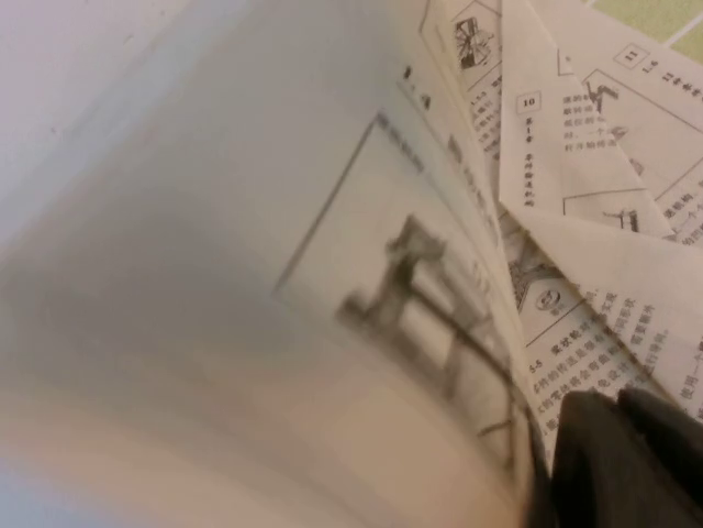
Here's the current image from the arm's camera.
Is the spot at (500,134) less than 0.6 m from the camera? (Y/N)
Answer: Y
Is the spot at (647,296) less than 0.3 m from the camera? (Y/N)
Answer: Y
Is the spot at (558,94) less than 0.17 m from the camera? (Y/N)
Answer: N
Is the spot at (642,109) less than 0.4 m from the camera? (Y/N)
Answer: Y
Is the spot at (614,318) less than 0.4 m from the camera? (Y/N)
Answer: Y
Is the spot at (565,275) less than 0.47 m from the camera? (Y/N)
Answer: Y
